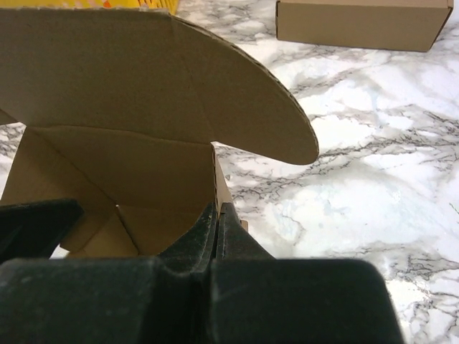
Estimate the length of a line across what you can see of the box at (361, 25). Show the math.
True size ~ 17.8 cm
Opposite edges: (277, 25), (442, 25)
Apparent size = 442 - 277 = 165 px
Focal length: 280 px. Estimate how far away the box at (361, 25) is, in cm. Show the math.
Depth = focal length * true size / apparent size = 280 * 17.8 / 165 = 30.2 cm
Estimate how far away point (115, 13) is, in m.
0.081
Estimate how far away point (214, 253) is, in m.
0.085
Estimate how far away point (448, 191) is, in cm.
24.6
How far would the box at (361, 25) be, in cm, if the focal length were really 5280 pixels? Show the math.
Depth = focal length * true size / apparent size = 5280 * 17.8 / 165 = 569.6 cm
